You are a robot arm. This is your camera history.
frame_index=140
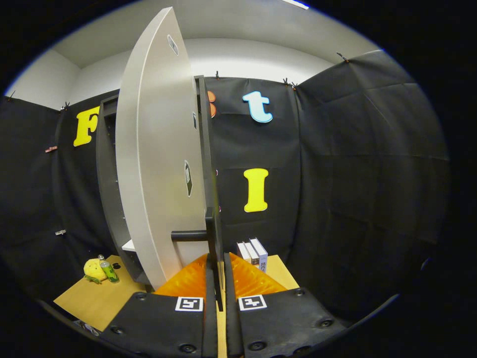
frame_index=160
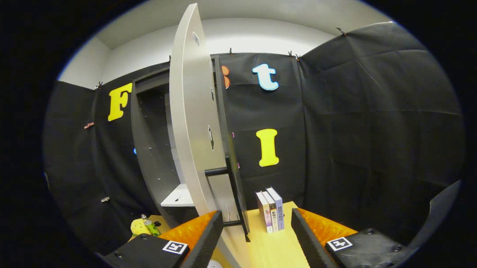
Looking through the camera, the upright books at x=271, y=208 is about 55.7 cm away.
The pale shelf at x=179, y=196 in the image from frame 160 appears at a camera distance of 54.9 cm.
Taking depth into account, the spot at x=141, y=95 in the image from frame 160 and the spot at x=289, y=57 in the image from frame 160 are 116.4 cm apart.
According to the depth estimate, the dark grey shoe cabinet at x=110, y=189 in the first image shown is 41.6 cm from the camera.
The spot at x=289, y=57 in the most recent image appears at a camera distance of 106.7 cm.
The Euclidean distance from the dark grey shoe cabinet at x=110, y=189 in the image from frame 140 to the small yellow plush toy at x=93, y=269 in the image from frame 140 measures 53.5 cm.
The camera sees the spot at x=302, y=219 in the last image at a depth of 9.5 cm.
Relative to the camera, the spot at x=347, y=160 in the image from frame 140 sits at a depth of 71.6 cm.
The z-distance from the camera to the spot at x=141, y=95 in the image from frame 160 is 51.1 cm.
